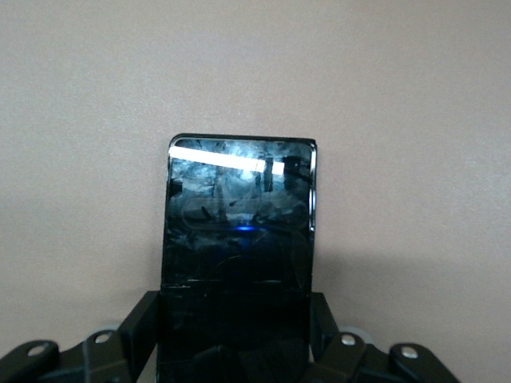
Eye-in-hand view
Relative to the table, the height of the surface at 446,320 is 0 mm.
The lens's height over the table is 159 mm.
